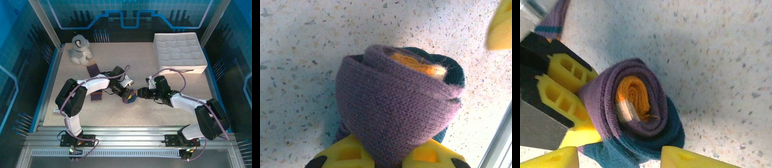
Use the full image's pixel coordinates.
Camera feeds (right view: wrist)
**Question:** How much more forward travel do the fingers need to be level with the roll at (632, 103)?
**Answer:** approx. 0.040 metres

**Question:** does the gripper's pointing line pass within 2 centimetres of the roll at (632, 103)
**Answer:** yes

